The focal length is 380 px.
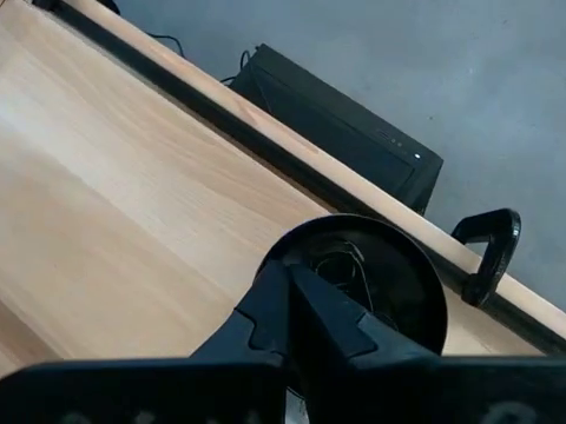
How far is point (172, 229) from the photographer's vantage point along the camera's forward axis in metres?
0.268

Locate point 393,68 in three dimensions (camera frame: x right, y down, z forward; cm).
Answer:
(36.3, -47.6, 128.9)

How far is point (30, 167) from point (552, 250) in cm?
136.8

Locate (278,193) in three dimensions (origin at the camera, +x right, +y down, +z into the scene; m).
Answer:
(-0.003, -0.013, 0.264)

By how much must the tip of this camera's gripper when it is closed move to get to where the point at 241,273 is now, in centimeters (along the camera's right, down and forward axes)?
(-3.3, 2.4, 15.1)

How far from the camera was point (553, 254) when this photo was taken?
1.195 m

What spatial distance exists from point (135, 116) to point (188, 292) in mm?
136

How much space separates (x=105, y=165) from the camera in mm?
276

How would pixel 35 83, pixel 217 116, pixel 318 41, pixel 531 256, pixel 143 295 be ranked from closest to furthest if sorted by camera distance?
pixel 143 295 < pixel 35 83 < pixel 217 116 < pixel 531 256 < pixel 318 41

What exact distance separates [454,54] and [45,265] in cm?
136.4

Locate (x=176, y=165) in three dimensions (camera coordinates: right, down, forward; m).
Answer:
(-0.077, -0.034, 0.272)

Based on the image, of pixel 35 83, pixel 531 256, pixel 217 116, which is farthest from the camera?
pixel 531 256

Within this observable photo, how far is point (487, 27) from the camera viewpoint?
50.34 inches

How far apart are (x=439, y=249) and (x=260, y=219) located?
8.10 inches

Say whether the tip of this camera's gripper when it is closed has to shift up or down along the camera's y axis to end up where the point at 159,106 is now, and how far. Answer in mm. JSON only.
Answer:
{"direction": "up", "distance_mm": 96}

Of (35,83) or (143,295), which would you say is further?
(35,83)

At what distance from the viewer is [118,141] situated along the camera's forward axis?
0.277 meters

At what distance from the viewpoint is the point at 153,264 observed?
0.266 metres

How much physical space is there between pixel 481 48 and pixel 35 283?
1423 millimetres

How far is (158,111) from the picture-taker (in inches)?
10.89

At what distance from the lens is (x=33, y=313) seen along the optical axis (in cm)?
27.1

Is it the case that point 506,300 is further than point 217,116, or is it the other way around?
point 217,116

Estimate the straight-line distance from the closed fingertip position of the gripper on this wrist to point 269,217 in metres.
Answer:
0.154

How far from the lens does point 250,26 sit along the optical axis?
4.422 feet

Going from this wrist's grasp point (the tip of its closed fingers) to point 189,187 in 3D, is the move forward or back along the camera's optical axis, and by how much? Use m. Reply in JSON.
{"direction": "forward", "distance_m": 0.160}

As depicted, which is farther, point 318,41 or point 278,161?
point 318,41

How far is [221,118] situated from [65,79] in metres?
0.169
